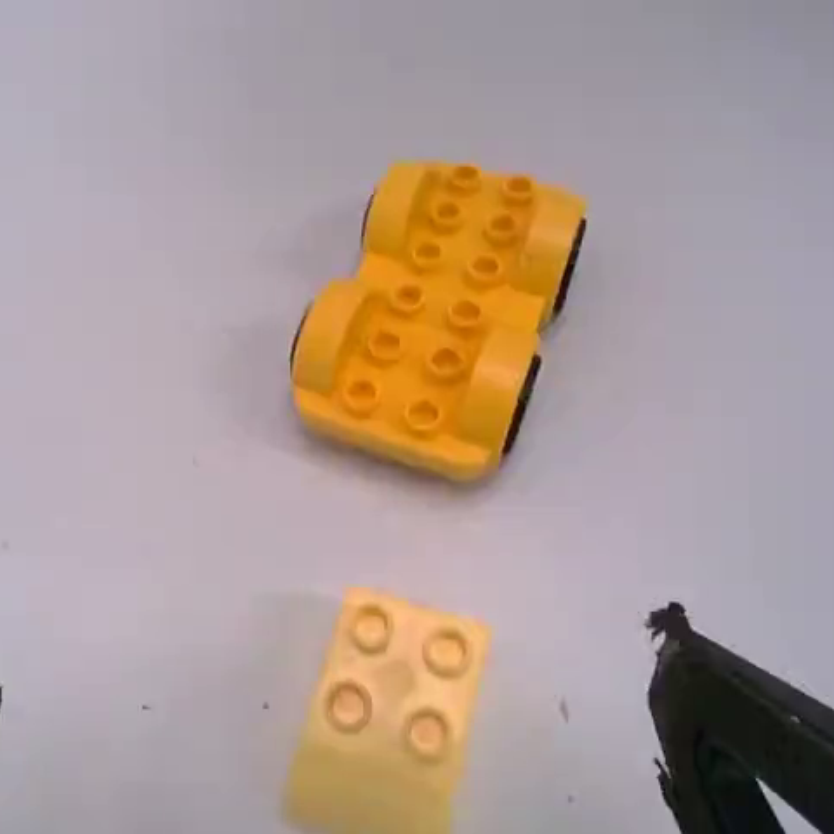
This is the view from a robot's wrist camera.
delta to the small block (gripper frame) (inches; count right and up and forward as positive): (+0.5, -1.3, +0.8)
